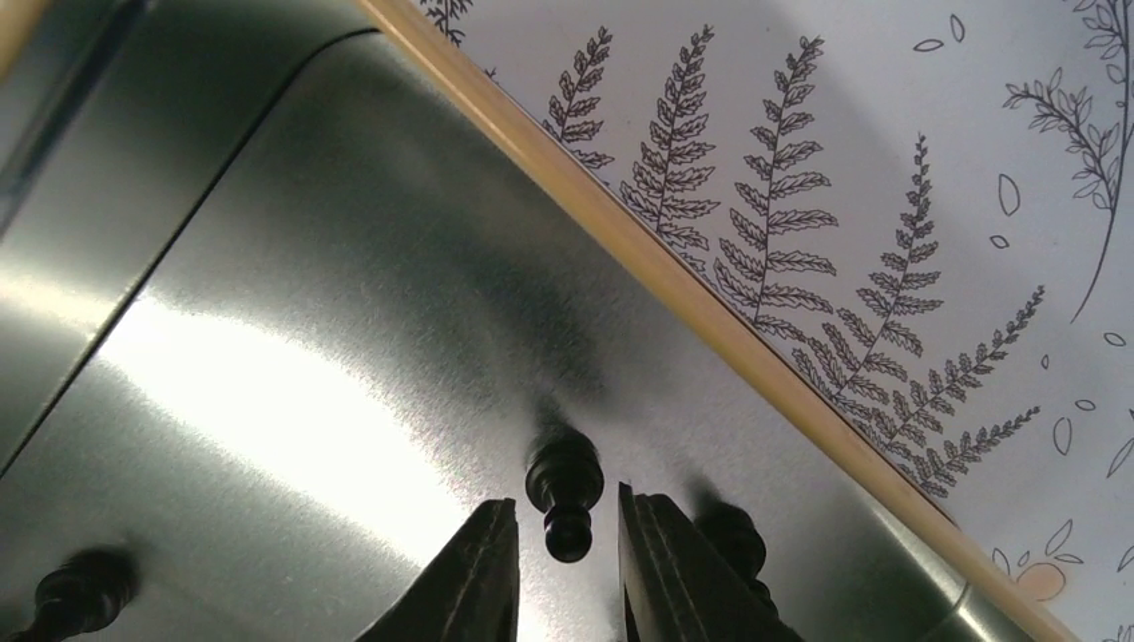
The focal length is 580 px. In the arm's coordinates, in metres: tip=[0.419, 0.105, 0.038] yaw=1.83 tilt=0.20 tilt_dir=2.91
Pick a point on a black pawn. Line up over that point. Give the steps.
Black pawn: at (564, 474)
Going straight down, the gripper lands at: (575, 491)
Offset right in the image: about -0.001 m
Offset up in the image: about 0.000 m
Image right, in the arm's axes = (cos(yaw), sin(yaw)) = (cos(1.83), sin(1.83)) = (-0.256, 0.967)
Image up, in the arm's axes = (-sin(yaw), cos(yaw)) = (-0.967, -0.256)
Move = offset right * image right + offset up * image up = -0.001 * (-0.256, 0.967) + 0.000 * (-0.967, -0.256) = (0.000, -0.001) m
New position = tip + move = (0.419, 0.105) + (0.000, -0.001) = (0.419, 0.104) m
Distance to move = sqrt(0.000^2 + (-0.001)^2) = 0.001 m
Lined up already (within 0.02 m)? 0.001 < 0.02, so yes
